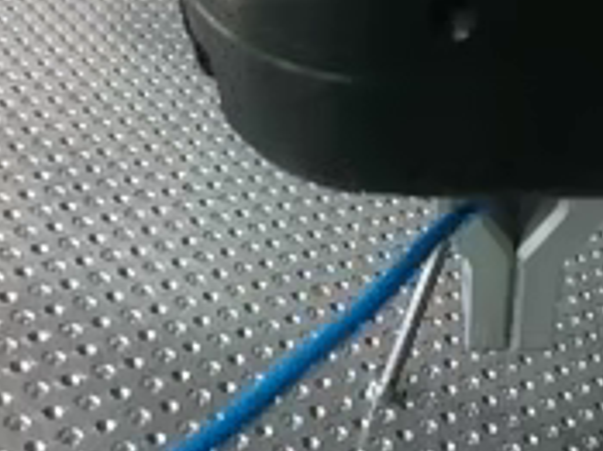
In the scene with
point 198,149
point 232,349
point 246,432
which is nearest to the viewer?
point 246,432

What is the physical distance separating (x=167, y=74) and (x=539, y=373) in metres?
0.318

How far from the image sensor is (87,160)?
57.8 cm

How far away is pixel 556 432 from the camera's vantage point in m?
0.481

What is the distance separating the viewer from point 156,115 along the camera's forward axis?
639mm

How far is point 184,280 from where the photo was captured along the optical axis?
0.511 m

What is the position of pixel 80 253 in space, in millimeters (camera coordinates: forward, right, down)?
(508, -102, 13)

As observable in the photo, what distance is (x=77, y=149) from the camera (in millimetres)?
585

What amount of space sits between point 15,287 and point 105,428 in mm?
89

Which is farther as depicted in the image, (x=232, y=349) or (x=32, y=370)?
(x=232, y=349)

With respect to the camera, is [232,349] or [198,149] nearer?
[232,349]

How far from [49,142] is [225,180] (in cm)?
9.4

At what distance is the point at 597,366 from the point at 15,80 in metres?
0.366

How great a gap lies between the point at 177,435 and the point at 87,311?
81mm

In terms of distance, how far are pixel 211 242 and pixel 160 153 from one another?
86 millimetres

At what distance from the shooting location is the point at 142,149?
23.70 inches

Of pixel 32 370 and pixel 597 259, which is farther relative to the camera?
pixel 597 259

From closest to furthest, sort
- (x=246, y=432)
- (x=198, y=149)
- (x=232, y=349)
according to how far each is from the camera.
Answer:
(x=246, y=432) → (x=232, y=349) → (x=198, y=149)

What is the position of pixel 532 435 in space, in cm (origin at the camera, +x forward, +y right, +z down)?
(47.4, 10.7, 9.8)

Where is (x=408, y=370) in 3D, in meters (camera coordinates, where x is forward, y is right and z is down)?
(0.492, 0.050, 0.069)

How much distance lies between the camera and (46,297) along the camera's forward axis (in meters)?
0.475

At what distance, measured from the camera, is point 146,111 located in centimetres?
64.1

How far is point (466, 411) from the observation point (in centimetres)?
48.2
